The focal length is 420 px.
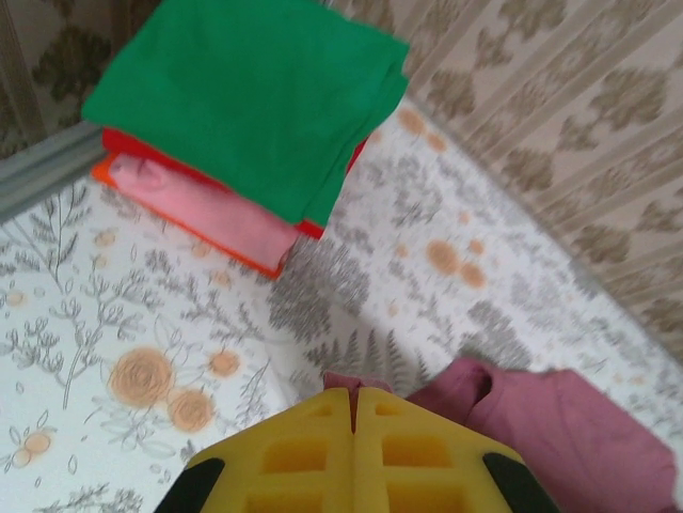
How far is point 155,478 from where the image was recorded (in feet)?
0.873

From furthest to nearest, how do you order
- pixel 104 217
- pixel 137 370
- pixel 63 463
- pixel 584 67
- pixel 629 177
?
pixel 629 177 > pixel 584 67 > pixel 104 217 > pixel 137 370 > pixel 63 463

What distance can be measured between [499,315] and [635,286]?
254 mm

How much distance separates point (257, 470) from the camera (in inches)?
2.44

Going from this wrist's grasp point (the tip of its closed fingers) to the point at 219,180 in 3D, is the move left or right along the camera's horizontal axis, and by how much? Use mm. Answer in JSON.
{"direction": "left", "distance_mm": 87}

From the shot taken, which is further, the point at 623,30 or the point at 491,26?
the point at 491,26

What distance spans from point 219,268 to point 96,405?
0.127 m

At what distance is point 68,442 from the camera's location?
25.5cm

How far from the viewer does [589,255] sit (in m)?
0.571

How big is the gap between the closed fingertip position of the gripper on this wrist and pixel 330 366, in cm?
25.9

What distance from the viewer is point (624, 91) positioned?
16.92 inches

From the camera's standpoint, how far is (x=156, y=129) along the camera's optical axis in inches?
10.80

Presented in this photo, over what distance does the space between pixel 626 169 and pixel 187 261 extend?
0.485 meters

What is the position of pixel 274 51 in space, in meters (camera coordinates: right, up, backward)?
(-0.054, 0.158, -0.318)

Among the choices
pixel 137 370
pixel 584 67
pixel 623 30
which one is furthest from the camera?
pixel 584 67

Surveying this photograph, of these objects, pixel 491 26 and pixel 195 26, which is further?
pixel 491 26

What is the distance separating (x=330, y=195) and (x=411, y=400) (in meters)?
0.194

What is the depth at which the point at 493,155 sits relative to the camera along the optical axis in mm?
557

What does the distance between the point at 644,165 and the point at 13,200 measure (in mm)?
602

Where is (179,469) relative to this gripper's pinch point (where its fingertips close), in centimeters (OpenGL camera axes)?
(-11.2, -10.7, -18.0)

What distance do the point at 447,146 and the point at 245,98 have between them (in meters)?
0.303

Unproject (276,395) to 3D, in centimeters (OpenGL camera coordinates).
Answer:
(-5.2, -10.7, -31.9)

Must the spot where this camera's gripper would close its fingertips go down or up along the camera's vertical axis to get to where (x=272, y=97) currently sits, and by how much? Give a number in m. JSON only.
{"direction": "up", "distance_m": 0.152}

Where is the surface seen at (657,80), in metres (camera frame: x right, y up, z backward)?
(0.311, 0.175, -0.409)

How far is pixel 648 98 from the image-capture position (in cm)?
42.3

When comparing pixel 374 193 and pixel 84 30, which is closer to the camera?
pixel 84 30

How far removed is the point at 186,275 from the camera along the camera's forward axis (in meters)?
0.325
